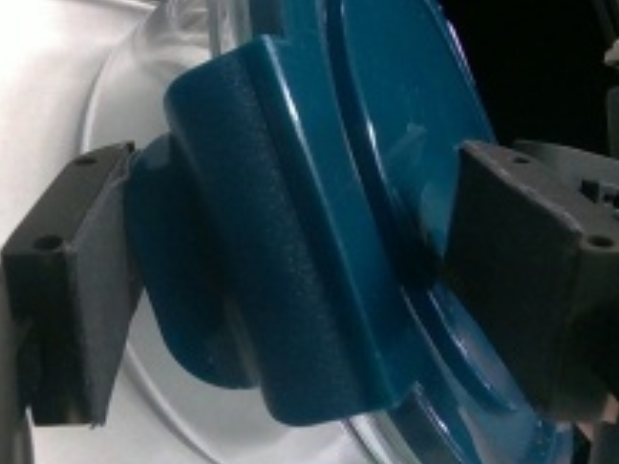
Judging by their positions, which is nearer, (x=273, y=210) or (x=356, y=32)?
(x=273, y=210)

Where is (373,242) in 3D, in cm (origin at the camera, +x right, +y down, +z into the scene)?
(0.9, 0.1, 9.0)

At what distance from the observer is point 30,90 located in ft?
0.43

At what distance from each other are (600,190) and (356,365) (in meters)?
0.12

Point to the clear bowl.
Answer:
[141, 90]

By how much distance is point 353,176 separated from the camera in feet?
0.29

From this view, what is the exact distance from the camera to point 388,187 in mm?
100

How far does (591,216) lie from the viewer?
0.08 meters

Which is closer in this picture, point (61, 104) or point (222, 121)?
point (222, 121)

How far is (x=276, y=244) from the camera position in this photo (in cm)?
7.9

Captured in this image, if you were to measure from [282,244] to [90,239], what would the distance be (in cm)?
2.5

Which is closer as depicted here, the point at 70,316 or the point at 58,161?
the point at 70,316

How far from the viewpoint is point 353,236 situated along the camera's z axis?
8.3 cm

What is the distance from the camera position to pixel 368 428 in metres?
0.10

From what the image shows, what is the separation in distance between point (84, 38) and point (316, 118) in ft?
0.33

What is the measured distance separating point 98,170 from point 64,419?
0.123 ft

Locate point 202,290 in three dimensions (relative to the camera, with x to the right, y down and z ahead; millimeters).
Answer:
(-17, 9, 95)

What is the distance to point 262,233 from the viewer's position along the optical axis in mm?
79
